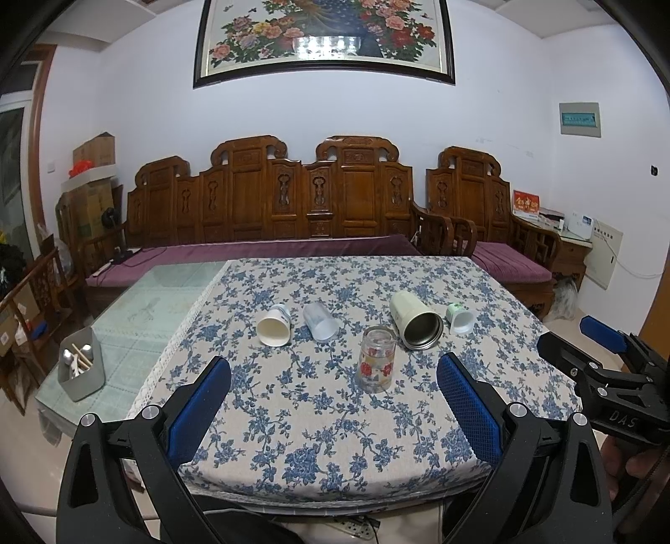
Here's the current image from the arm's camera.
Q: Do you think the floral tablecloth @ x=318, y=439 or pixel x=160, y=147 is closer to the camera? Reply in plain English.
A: It's the floral tablecloth @ x=318, y=439.
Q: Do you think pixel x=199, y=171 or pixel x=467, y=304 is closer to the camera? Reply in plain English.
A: It's pixel x=467, y=304.
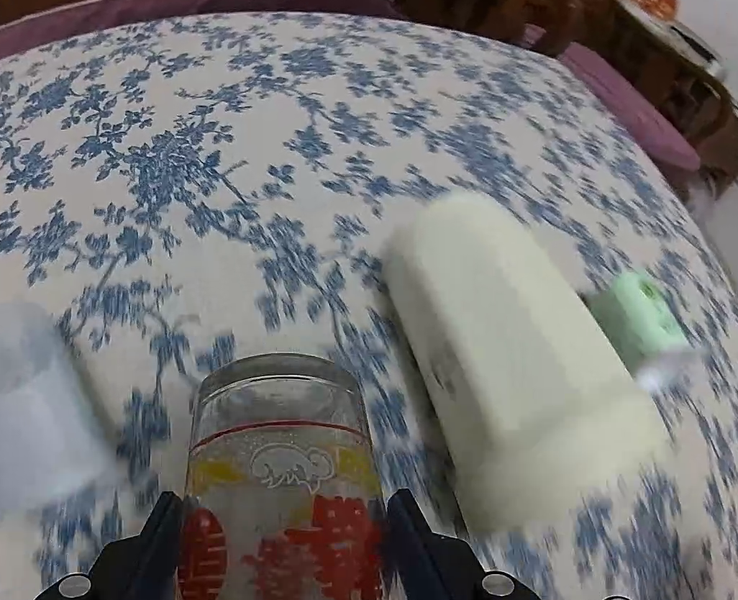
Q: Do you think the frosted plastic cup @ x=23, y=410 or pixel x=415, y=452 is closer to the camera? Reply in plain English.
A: It's the frosted plastic cup @ x=23, y=410.
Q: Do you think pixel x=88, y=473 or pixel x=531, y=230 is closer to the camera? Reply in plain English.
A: It's pixel x=88, y=473.
